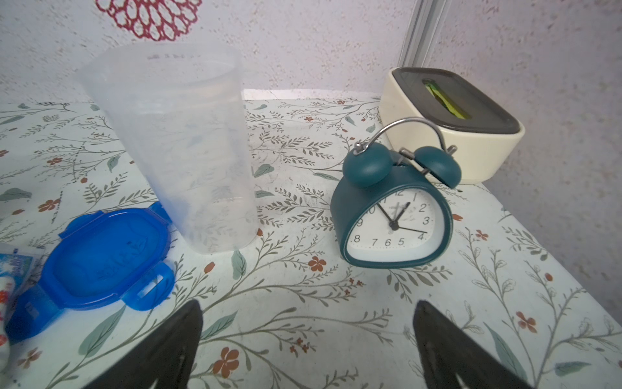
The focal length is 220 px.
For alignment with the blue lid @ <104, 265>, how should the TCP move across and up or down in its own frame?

left 17.3 centimetres; down 4.7 centimetres

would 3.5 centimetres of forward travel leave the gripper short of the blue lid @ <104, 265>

yes

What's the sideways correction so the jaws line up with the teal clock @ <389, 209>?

right 5.9 centimetres

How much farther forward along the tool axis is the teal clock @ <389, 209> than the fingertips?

7.6 centimetres

